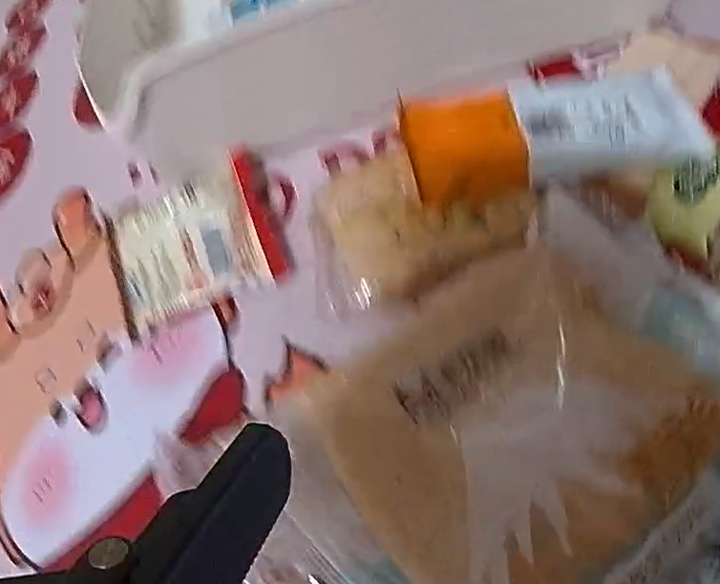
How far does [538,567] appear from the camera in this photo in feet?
0.412

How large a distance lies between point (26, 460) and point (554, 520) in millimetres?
244

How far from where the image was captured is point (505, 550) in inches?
5.13

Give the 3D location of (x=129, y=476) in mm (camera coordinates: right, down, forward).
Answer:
(-104, 78, 233)

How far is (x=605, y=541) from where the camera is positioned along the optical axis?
0.124 metres

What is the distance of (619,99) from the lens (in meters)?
0.209

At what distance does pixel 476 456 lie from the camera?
5.77 inches

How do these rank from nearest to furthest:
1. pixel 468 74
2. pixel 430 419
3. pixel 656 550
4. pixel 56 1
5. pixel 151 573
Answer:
pixel 151 573, pixel 656 550, pixel 430 419, pixel 468 74, pixel 56 1

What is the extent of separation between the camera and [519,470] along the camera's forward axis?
14.0cm

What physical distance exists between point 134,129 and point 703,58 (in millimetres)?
270

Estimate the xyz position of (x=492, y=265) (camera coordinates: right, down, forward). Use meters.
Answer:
(0.042, -0.008, 0.183)

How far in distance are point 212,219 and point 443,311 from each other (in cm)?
12.7

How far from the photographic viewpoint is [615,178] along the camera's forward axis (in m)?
0.219

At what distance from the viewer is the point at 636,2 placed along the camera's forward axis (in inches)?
9.76

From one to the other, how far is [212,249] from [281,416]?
0.348ft

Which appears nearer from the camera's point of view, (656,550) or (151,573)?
(151,573)

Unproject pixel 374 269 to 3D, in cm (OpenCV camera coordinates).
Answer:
(0.6, -0.8, 22.3)

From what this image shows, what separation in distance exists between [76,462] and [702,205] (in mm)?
300

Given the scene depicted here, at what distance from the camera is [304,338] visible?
9.58 inches

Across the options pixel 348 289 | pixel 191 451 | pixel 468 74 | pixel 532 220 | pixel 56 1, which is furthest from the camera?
pixel 56 1

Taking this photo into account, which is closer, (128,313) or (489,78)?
(128,313)

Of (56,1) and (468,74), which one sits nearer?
(468,74)

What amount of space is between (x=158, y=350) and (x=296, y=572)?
0.124 metres
